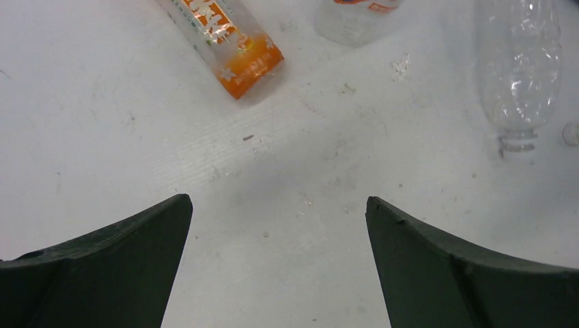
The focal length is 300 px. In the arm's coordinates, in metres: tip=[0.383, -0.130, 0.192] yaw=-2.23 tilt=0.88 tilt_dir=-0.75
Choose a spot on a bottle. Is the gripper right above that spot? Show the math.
Bottle: pixel (519, 51)
Where the gripper would land: (266, 180)
Gap right in the image: about 0.304 m
Gap up in the image: about 0.156 m
Image right, in the arm's axes = (cos(yaw), sin(yaw)) = (cos(-2.23), sin(-2.23)) = (-0.612, -0.790)
Image up, in the arm's axes = (-sin(yaw), cos(yaw)) = (0.790, -0.612)
Move = gap right * image right + gap up * image up = 0.304 * (-0.612, -0.790) + 0.156 * (0.790, -0.612) = (-0.063, -0.336) m
Target = tip + move = (0.383, -0.130) + (-0.063, -0.336) = (0.320, -0.466) m
Length of the move = sqrt((-0.063)^2 + (-0.336)^2) = 0.342 m
Lined up (within 0.02 m)? 0.342 >= 0.02, so no
